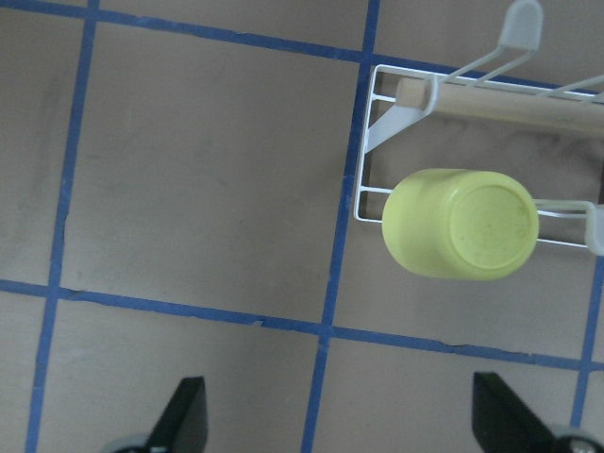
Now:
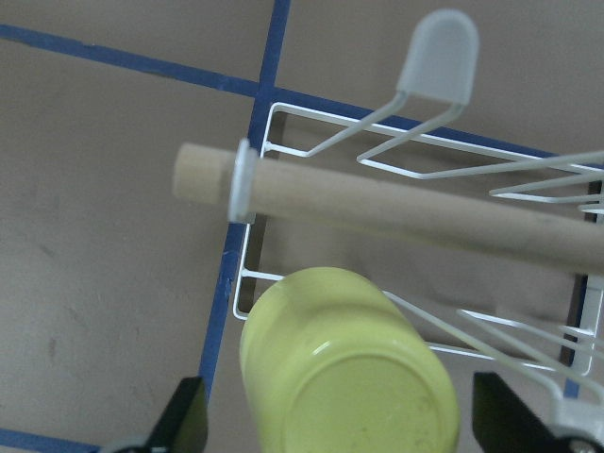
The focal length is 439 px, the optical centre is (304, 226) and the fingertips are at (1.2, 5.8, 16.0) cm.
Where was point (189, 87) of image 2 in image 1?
[312, 58]
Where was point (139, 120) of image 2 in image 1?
[278, 84]
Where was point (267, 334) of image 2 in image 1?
[420, 195]
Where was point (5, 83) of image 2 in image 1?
[183, 65]
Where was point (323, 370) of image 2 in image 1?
[464, 197]
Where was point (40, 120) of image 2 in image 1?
[209, 90]
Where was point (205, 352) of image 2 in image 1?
[334, 247]
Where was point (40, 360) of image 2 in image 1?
[223, 257]
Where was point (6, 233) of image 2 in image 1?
[192, 173]
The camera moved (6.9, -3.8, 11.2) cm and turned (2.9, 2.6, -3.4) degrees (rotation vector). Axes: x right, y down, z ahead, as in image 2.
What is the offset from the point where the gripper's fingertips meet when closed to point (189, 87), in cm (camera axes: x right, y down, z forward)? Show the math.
In image 1: (312, 58)
Lens distortion: small
Corrected for the turn = (312, 58) rotated by (-2.9, -2.6, 3.4) degrees = (301, 83)
Parallax in x = 301 - 189 = 112 px
Pixels from centre = 301 - 304 = -3 px
Depth = (focal length * move right - pixels from centre * move ahead) / parallax = (439 * 6.9 - (-3) * 11.2) / 112 = (3029.1 - (-33.6)) / 112 = 3062.7 / 112 = 27.3 cm
Right of the camera = (x - centre x) * depth / focal length = (189 - 304) * 27.3 / 439 = -7.2 cm
Down from the camera = (y - centre y) * depth / focal length = (87 - 226) * 27.3 / 439 = -8.6 cm
Offset = (right, down, depth) - fingertips = (-7.2, -8.6, 27.3) - (1.2, 5.8, 16.0) = (-8.4, -14.4, 11.3) cm
Between the fingers? no
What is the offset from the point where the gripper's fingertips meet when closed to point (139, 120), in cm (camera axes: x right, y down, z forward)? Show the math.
In image 1: (278, 84)
Lens distortion: small
Corrected for the turn = (278, 84) rotated by (-2.9, -2.6, 3.4) degrees = (266, 106)
Parallax in x = 266 - 139 = 127 px
Pixels from centre = 266 - 304 = -38 px
Depth = (focal length * move right - pixels from centre * move ahead) / parallax = (439 * 6.9 - (-38) * 11.2) / 127 = (3029.1 - (-425.6)) / 127 = 3454.7 / 127 = 27.2 cm
Right of the camera = (x - centre x) * depth / focal length = (139 - 304) * 27.2 / 439 = -10.2 cm
Down from the camera = (y - centre y) * depth / focal length = (120 - 226) * 27.2 / 439 = -6.6 cm
Offset = (right, down, depth) - fingertips = (-10.2, -6.6, 27.2) - (1.2, 5.8, 16.0) = (-11.4, -12.4, 11.2) cm
Between the fingers? no
